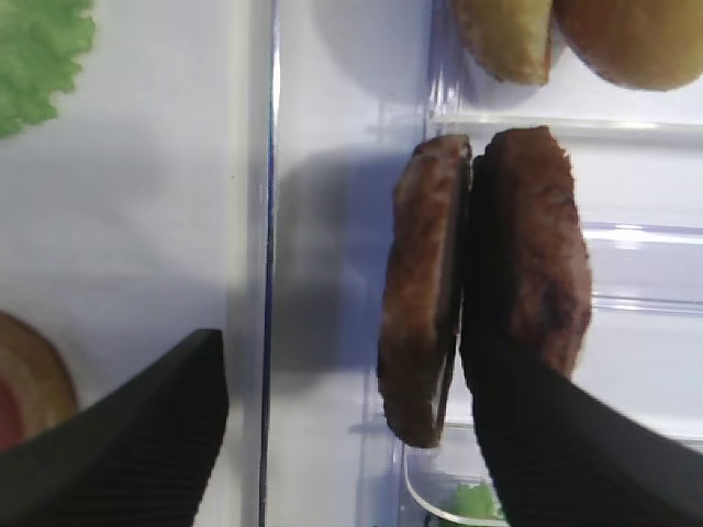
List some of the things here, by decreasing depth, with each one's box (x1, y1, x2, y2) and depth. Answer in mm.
- clear plastic tray: [403, 424, 703, 527], 227 mm
- green lettuce leaf: [0, 0, 96, 138], 196 mm
- clear plastic tray: [428, 0, 703, 138], 196 mm
- yellow potato: [453, 0, 553, 85], 130 mm
- yellow potato: [554, 0, 703, 91], 129 mm
- brown sausage: [461, 126, 592, 386], 116 mm
- brown sausage: [377, 135, 470, 448], 114 mm

